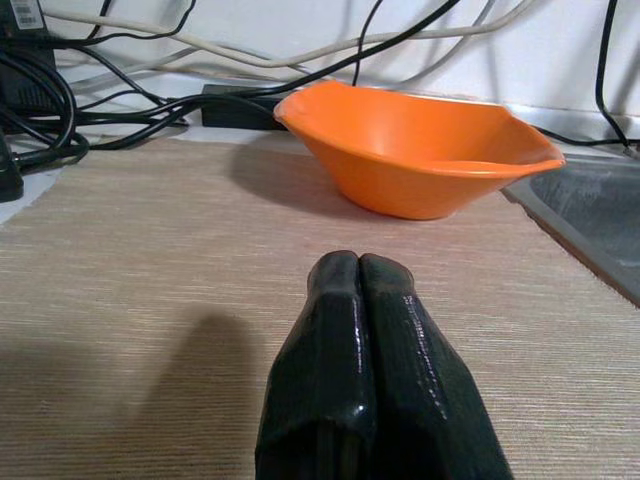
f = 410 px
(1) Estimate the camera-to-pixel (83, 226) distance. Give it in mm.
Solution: 225
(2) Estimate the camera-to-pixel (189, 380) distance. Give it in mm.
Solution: 143
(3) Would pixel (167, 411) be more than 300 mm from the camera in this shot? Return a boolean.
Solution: false
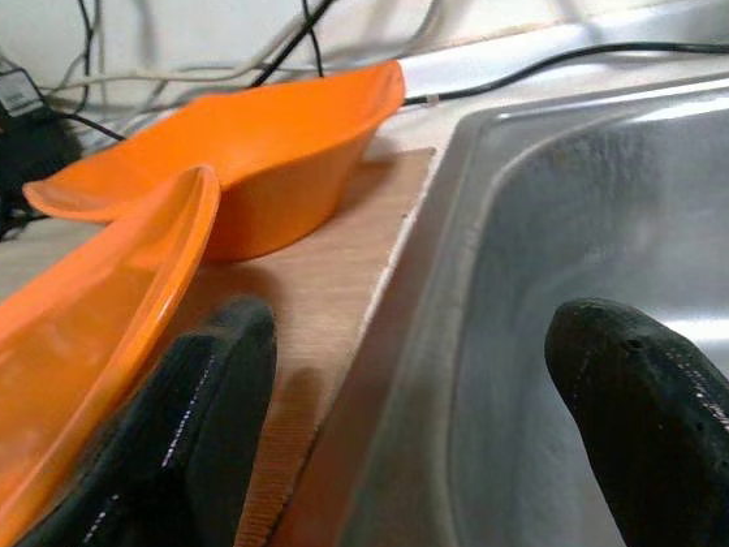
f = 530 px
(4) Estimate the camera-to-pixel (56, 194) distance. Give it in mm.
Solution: 274
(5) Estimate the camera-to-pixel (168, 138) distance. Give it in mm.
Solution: 346
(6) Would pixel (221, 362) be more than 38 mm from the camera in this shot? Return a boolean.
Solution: true
